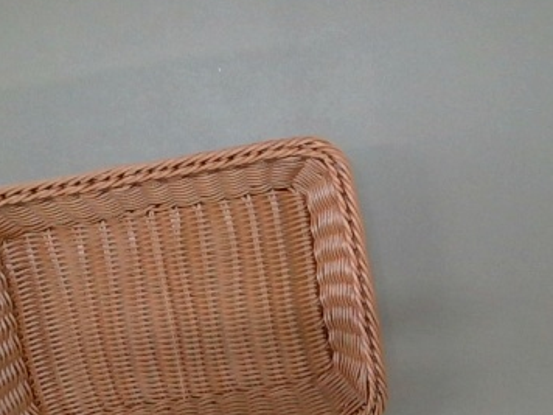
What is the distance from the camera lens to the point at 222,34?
0.531m

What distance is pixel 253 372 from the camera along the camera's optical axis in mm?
534

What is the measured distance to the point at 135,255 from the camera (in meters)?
0.529

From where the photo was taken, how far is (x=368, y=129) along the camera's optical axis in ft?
1.760

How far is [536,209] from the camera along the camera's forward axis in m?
0.542

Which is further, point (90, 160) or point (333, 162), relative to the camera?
point (90, 160)

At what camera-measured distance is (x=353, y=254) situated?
1.577 ft

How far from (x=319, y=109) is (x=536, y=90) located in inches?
7.45

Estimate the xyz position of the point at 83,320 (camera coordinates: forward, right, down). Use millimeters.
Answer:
(529, -175, 102)

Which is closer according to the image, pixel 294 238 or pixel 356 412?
pixel 356 412

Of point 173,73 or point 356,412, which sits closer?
point 356,412

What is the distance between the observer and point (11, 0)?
52.4cm

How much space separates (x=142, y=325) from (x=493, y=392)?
32.4 centimetres

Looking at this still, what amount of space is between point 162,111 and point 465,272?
0.995ft

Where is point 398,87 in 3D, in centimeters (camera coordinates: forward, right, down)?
(53.7, 10.5, -10.2)

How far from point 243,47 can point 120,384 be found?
1.047ft

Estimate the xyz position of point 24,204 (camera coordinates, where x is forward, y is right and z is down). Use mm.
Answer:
(475, -203, -2)

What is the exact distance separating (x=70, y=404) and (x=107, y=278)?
4.81 inches

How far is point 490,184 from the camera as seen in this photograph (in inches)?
21.29

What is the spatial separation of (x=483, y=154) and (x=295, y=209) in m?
0.171

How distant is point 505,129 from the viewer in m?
0.541
